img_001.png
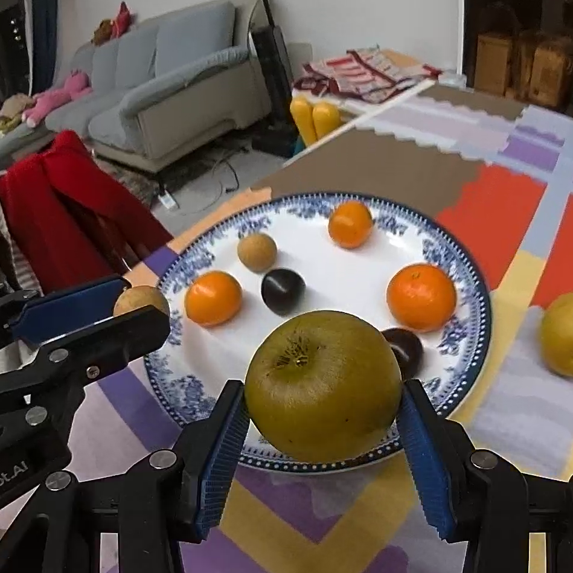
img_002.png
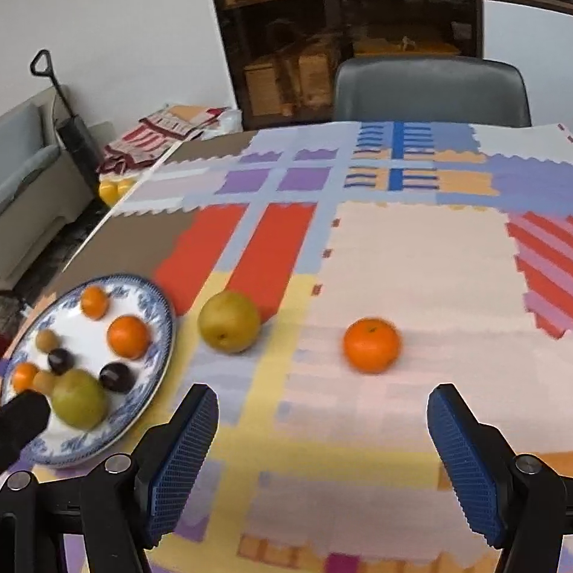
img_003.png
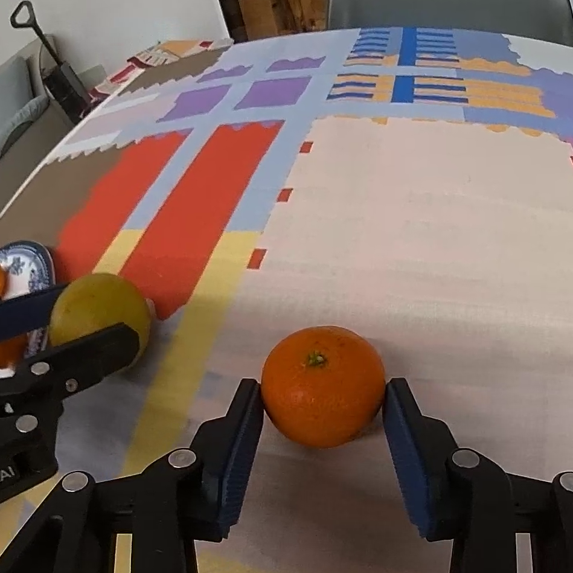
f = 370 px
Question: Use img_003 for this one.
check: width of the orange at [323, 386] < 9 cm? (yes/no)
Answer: Yes.

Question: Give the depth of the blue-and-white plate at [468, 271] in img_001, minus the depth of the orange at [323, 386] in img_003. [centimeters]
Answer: 12.4 cm.

